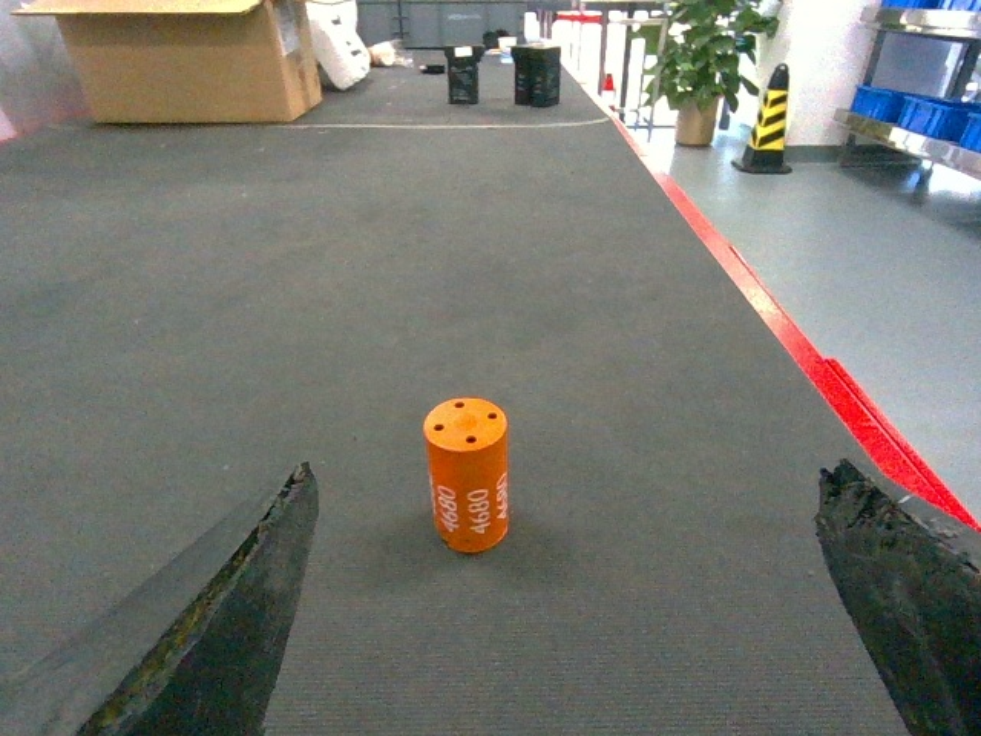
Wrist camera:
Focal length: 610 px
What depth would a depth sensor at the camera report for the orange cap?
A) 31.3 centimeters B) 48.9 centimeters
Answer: A)
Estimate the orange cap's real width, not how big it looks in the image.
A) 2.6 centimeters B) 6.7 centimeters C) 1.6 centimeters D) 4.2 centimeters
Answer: D)
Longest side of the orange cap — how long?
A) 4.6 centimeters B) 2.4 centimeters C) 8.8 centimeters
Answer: C)
